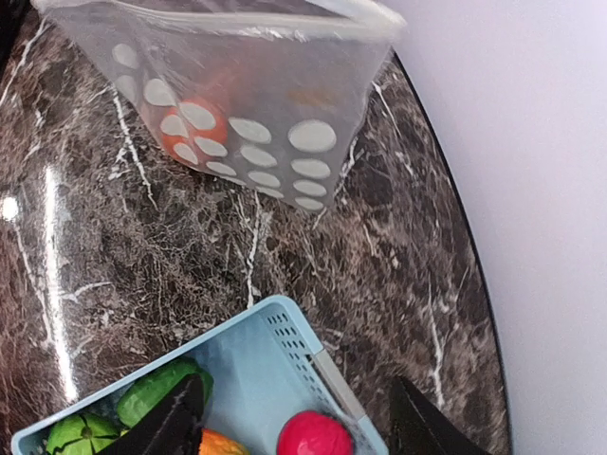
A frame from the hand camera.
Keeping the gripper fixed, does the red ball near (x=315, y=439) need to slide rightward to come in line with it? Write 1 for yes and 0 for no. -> 0
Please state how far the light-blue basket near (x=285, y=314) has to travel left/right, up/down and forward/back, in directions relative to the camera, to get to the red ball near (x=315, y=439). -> Right: 0.03m; down: 0.12m; back: 0.02m
